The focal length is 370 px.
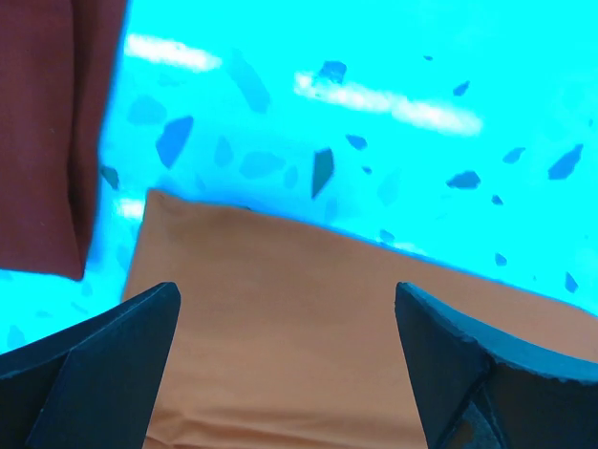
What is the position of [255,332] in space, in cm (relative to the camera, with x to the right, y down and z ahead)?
(-2.5, 6.4, 21.9)

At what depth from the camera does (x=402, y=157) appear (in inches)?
7.57

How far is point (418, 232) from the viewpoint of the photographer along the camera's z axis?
0.207 metres

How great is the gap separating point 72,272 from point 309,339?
0.435 ft

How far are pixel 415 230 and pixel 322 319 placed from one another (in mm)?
75

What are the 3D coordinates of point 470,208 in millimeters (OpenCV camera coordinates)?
(96, -9, 205)

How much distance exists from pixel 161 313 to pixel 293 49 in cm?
12.8

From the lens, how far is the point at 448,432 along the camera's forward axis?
9.4cm

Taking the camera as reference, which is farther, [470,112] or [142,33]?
[470,112]

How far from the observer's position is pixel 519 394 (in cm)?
6.3

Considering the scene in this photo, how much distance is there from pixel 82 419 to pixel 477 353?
3.50 inches

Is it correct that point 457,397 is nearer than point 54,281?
Yes

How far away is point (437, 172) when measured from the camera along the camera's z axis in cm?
19.7

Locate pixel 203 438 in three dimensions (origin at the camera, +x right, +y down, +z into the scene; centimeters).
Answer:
(-6.2, 14.0, 24.0)

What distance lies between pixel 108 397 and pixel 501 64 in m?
0.211

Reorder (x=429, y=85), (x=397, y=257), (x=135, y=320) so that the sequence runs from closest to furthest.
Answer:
(x=135, y=320) < (x=429, y=85) < (x=397, y=257)

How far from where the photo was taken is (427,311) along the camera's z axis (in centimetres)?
10.9

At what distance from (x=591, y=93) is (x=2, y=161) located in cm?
28.0

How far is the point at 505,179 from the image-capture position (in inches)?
7.90

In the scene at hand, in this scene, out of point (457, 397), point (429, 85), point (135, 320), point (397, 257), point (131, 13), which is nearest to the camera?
point (457, 397)

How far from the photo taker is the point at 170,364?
22.0cm

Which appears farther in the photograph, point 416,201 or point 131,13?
point 416,201

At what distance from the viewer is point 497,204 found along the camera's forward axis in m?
0.205
